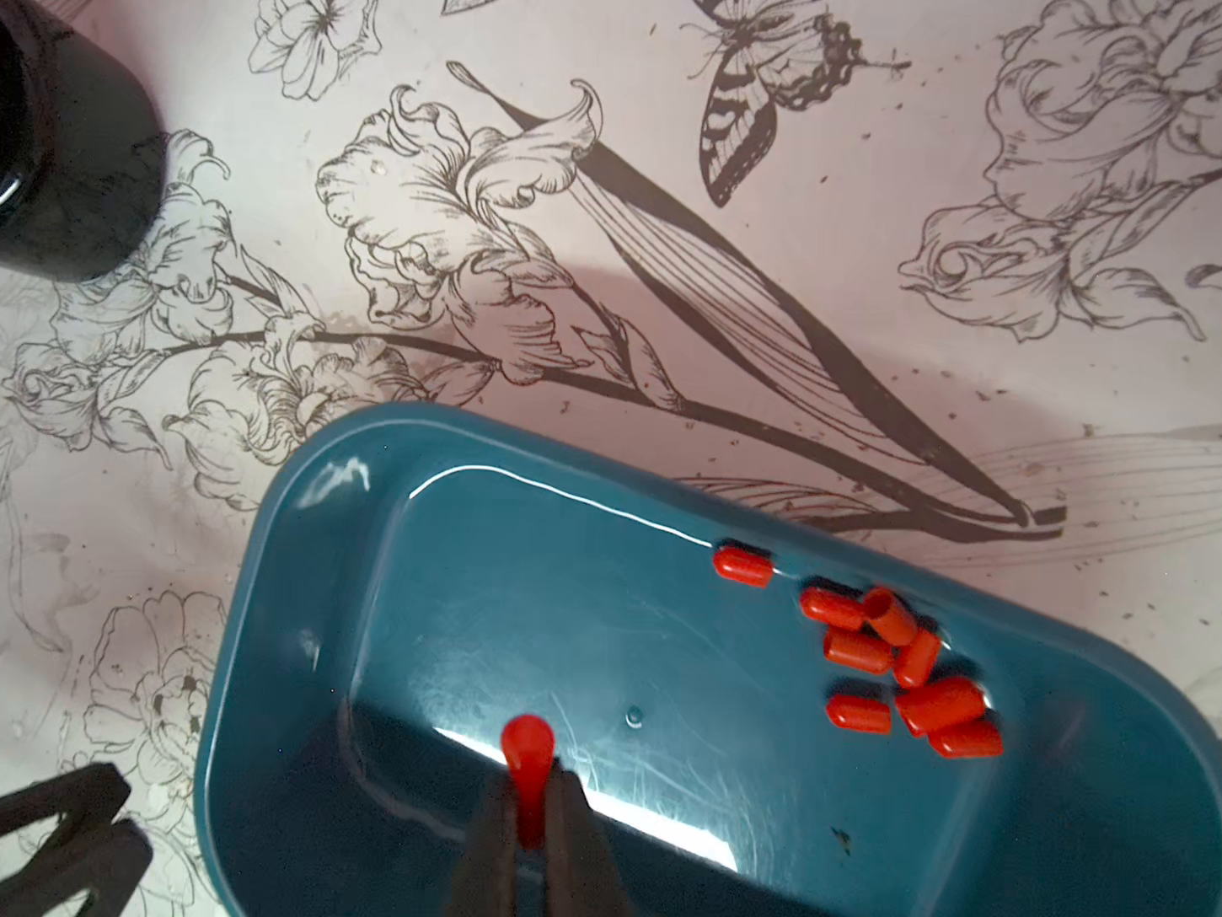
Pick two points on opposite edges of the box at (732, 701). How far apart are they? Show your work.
Actual size ≈ 23.7 cm
Edge pixels: (209, 701), (1189, 701)
Size in pixels = 1189 − 209 = 980 px
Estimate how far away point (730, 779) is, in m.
0.200
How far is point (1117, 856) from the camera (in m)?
0.145
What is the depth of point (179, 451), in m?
0.240
